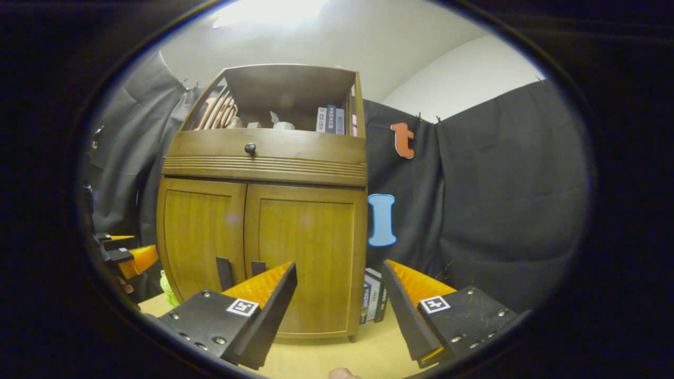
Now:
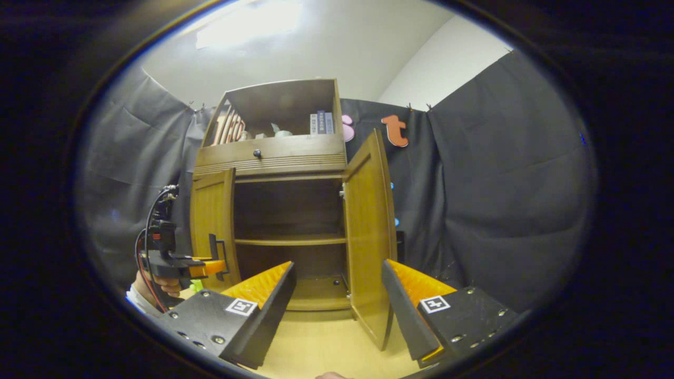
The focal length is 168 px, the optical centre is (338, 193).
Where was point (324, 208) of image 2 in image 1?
hidden
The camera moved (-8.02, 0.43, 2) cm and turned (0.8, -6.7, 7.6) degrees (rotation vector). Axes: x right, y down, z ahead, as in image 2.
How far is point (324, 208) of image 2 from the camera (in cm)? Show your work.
Same point in image 1: hidden, so can't triangulate
Estimated depth ≈ 82.0 cm
